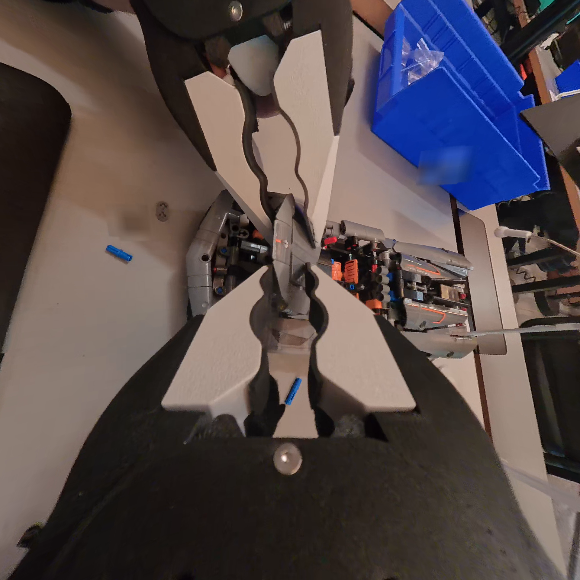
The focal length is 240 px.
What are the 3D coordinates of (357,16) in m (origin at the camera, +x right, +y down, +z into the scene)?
(0.110, -0.449, 0.399)

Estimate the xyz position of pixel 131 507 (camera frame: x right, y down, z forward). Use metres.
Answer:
(-0.028, 0.038, 0.043)

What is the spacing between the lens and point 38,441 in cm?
13.7

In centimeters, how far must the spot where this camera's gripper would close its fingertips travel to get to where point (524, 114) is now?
30.5

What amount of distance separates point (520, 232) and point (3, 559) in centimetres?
39.2

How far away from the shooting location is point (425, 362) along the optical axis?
7.5 cm

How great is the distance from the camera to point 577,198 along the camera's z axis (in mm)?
1163

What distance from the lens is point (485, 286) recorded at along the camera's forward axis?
16.94 inches

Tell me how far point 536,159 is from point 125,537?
0.614m

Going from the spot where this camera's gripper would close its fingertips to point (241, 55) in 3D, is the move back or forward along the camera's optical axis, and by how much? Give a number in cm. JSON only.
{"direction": "back", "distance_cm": 2.8}

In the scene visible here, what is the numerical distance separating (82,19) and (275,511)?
335mm

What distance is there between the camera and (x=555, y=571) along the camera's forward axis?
40mm

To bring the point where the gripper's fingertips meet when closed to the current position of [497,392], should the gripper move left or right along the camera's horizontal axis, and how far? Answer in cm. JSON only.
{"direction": "right", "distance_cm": 32.5}

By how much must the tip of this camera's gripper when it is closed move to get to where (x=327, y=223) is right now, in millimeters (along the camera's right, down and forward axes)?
(33, -46, 69)

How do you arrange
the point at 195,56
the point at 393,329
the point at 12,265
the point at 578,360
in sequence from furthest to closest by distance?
the point at 578,360
the point at 12,265
the point at 195,56
the point at 393,329

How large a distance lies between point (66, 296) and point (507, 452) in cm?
56.2

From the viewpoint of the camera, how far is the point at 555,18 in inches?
22.50

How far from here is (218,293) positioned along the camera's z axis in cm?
16.6

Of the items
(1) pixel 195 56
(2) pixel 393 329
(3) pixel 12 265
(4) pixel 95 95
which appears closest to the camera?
(2) pixel 393 329

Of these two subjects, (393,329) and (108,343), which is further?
(108,343)

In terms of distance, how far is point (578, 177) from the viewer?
0.207 meters

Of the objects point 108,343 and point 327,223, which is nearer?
point 108,343

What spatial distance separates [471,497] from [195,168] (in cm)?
25.1

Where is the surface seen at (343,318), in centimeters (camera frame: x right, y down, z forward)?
(2.0, 1.1, 9.2)

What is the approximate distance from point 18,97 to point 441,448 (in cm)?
26.4

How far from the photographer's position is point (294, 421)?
0.696 feet
